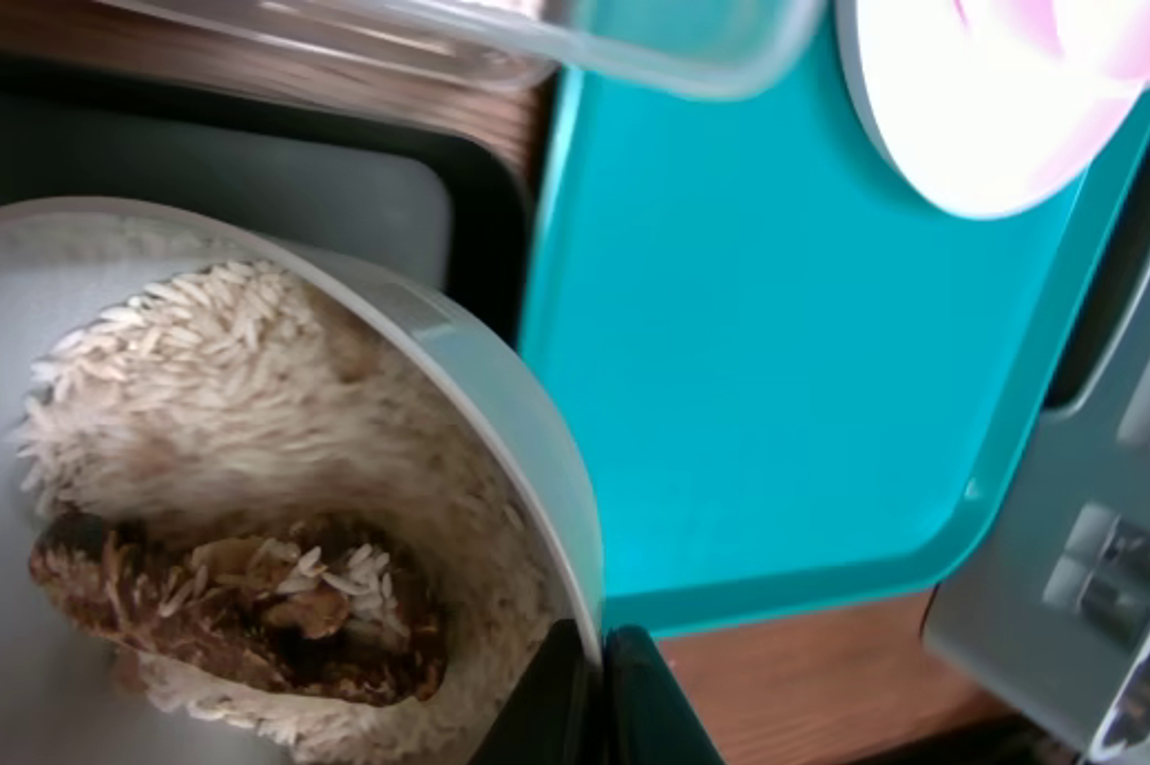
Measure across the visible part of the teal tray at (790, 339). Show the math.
True span ~ 21.7 cm
Edges: (756, 618), (858, 120)
Span in pixels = sqrt((858 - 756)**2 + (618 - 120)**2) = 508 px
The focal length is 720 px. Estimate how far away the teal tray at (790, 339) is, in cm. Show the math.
Distance = focal length * true span / span in pixels = 720 * 21.7 / 508 = 30.8 cm
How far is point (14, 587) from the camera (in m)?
0.12
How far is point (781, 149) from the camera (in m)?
0.26
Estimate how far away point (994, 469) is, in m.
0.39
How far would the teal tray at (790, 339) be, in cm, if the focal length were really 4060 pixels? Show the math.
Distance = focal length * true span / span in pixels = 4060 * 21.7 / 508 = 173.4 cm
